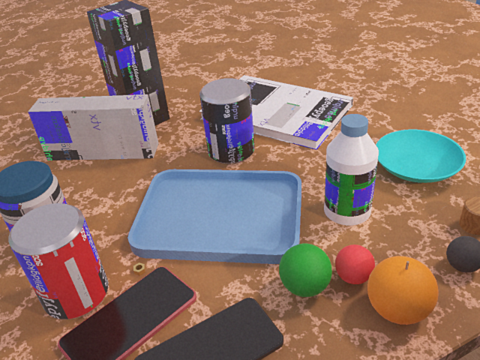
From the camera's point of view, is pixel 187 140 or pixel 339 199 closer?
pixel 339 199

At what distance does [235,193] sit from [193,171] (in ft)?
0.243

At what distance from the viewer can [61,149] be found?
75.1 cm

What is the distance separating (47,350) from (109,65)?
17.73 inches

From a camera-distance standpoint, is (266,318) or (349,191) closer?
(266,318)

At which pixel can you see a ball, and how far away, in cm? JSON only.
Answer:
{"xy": [305, 270], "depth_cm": 48.2}

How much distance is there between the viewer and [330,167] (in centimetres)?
56.4

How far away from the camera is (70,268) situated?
1.554ft

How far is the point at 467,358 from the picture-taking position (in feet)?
3.675

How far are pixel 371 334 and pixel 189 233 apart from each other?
9.87 inches

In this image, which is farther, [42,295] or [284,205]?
[284,205]

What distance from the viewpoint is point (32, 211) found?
0.495 m

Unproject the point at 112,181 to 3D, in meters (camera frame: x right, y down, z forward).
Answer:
(-0.191, 0.002, 0.710)

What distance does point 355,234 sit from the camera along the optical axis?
1.921ft

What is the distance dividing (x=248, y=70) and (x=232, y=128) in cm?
33.5

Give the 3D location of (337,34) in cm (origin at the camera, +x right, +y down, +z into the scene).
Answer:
(22.4, -33.2, 108.5)

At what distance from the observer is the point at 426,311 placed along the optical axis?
17.72 inches

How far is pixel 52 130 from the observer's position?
0.729 m
